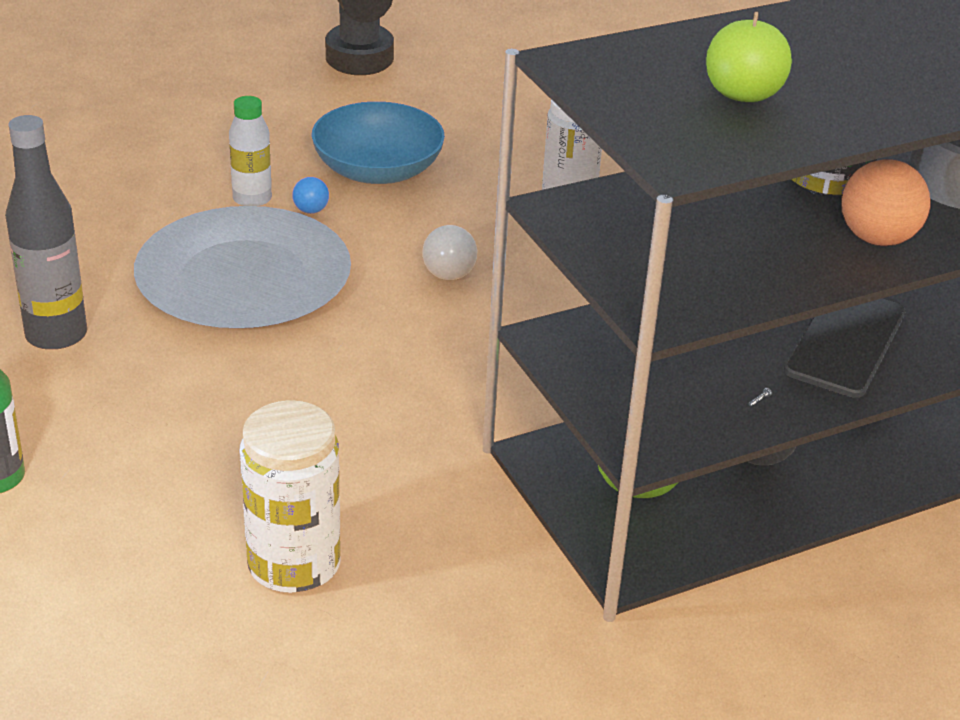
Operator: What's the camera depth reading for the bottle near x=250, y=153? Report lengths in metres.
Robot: Around 1.74 m
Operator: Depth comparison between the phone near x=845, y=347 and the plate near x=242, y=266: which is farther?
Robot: The plate
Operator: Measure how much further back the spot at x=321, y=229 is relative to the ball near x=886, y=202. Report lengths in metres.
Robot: Around 0.49 m
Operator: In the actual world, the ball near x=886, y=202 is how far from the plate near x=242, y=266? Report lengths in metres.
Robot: Around 0.71 m
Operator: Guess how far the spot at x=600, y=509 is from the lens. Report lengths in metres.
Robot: Around 1.41 m
